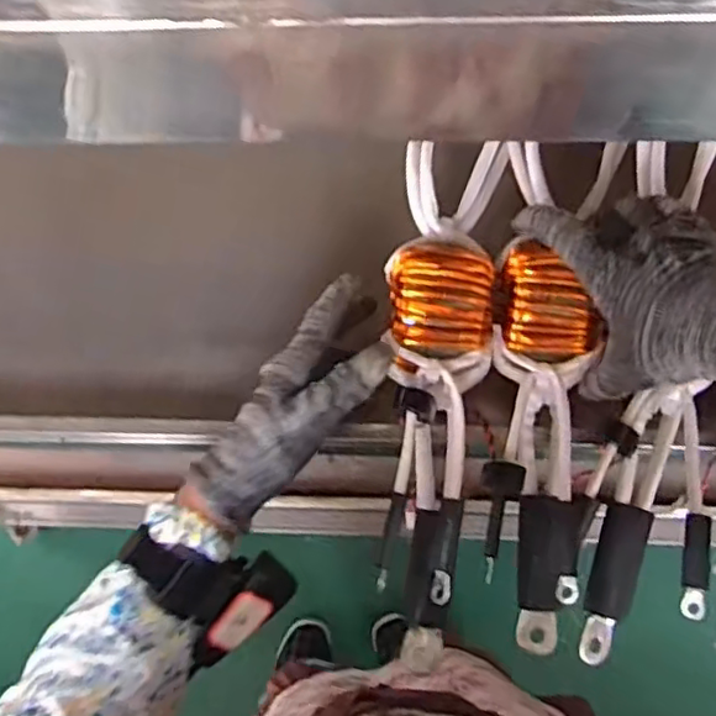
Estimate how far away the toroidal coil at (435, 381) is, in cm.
45.5
